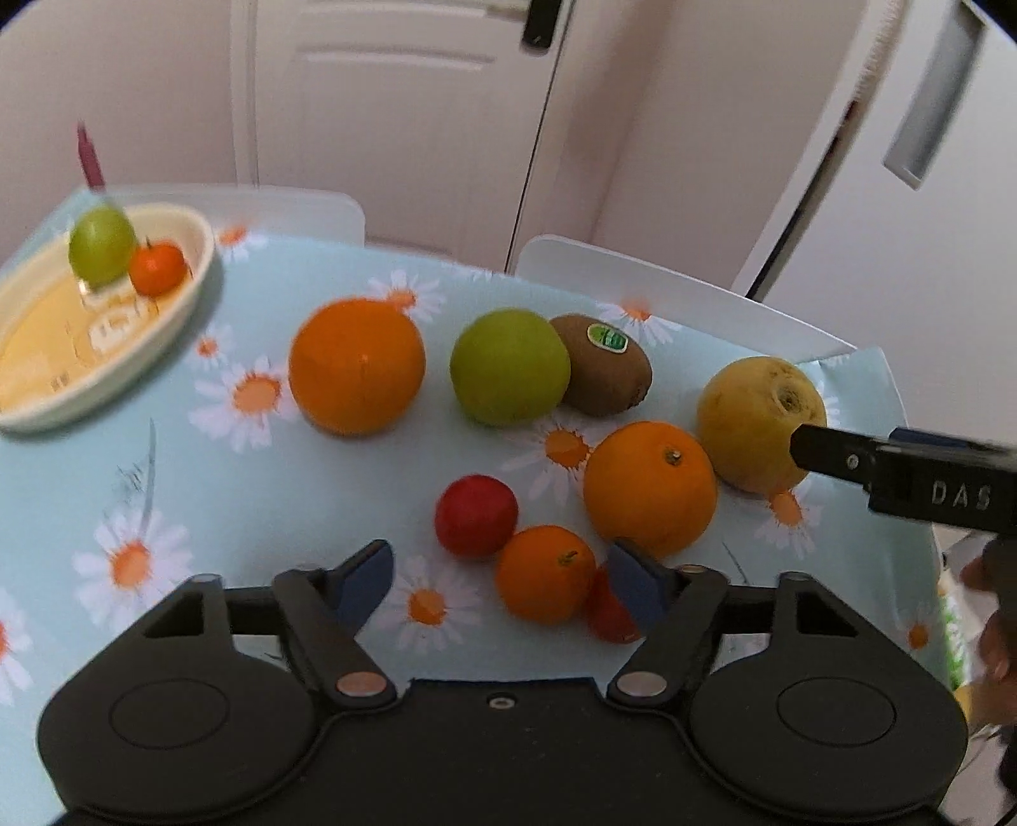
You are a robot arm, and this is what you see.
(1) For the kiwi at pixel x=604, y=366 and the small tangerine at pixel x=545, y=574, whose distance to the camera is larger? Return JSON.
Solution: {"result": "kiwi"}
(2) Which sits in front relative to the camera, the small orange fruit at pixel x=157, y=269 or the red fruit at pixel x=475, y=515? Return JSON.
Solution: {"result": "red fruit"}
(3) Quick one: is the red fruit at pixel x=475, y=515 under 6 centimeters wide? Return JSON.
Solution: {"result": true}
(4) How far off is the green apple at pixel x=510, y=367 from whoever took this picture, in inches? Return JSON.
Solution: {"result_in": 7.7}
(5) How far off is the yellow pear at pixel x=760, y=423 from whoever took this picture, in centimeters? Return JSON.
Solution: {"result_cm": 20.2}
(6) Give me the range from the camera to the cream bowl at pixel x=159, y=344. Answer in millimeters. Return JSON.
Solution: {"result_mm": 195}
